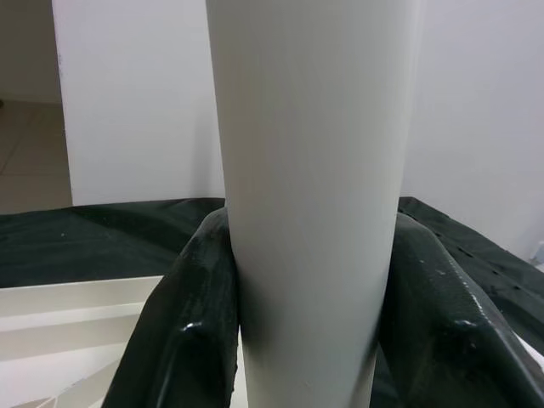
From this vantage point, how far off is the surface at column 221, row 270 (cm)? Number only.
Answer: 6.5
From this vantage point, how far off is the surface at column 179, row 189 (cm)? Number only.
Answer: 56.5
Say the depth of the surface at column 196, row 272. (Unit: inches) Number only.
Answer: 2.5
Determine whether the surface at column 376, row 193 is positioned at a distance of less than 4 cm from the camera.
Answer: No.
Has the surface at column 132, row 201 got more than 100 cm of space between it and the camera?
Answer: No.
